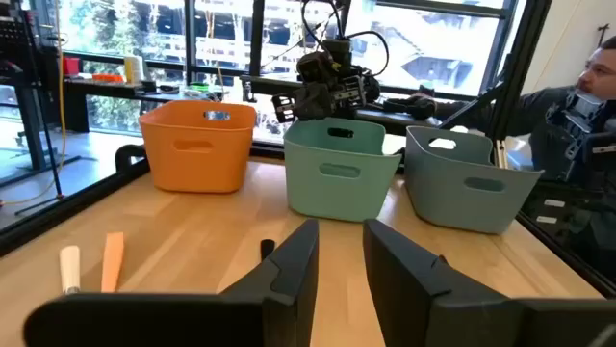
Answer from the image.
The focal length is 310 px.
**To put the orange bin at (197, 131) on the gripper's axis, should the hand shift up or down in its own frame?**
Down.

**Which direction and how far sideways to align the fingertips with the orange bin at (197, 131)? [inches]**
Left by 8 inches.

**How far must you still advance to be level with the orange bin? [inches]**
16 inches.

